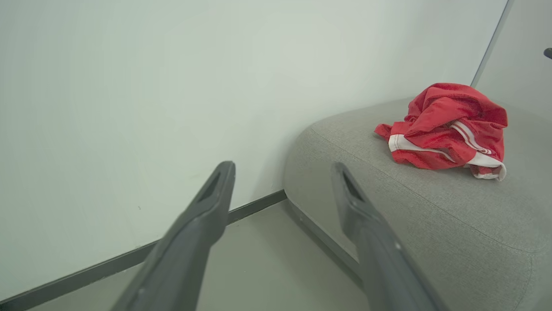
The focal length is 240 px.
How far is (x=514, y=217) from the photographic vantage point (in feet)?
1.22

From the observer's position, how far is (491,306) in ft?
1.14

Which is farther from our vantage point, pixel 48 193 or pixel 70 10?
pixel 48 193

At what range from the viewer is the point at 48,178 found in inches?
16.69

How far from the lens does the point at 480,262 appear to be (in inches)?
14.01

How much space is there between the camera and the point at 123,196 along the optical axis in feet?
1.73

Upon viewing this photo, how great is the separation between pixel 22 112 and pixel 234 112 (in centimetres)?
37.1

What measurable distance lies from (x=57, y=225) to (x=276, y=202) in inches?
23.24

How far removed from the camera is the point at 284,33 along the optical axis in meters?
0.55

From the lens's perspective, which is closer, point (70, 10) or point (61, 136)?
point (70, 10)

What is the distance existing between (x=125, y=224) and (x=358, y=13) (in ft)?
2.63

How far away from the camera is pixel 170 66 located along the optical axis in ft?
1.49

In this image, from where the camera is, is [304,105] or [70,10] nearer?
[70,10]

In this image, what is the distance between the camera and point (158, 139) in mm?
510

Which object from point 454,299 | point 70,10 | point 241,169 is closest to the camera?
point 70,10

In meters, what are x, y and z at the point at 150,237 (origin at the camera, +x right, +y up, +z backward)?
(-0.330, -0.216, -0.629)

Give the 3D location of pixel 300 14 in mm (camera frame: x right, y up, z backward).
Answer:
(57, 322, -549)

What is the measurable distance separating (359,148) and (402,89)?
0.61 meters

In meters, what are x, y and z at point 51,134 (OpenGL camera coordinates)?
(-0.377, 0.036, -0.397)

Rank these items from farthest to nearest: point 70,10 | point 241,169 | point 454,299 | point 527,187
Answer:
point 241,169 → point 527,187 → point 454,299 → point 70,10

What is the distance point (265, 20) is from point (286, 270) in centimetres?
61.3

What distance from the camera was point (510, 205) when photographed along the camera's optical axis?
1.281 ft

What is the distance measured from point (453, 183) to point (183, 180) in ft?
1.92
